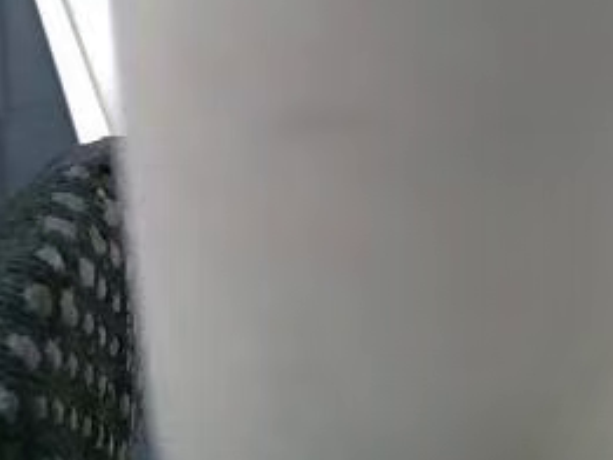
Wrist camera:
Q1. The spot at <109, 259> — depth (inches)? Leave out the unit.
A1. 3.0

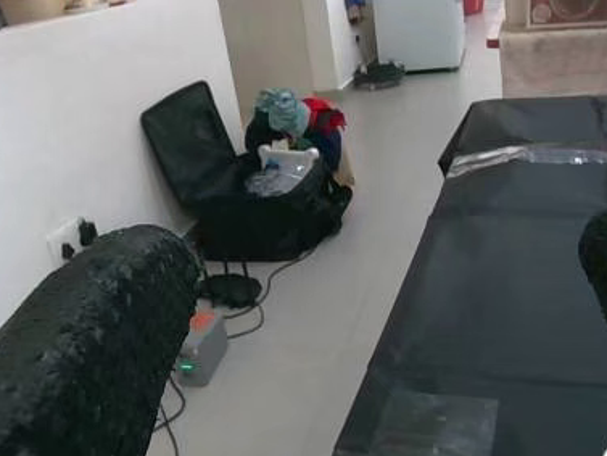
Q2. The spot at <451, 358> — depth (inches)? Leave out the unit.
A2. 13.1

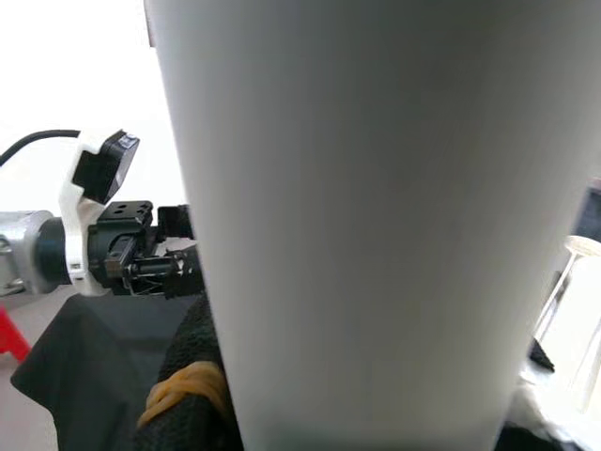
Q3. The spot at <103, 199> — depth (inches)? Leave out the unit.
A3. 9.2

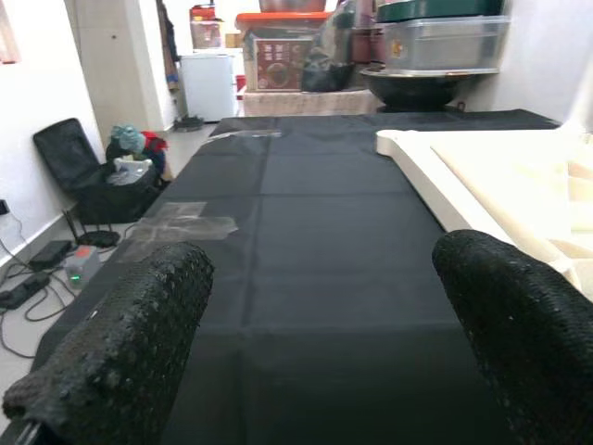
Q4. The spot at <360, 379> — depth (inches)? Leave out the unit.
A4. 9.7

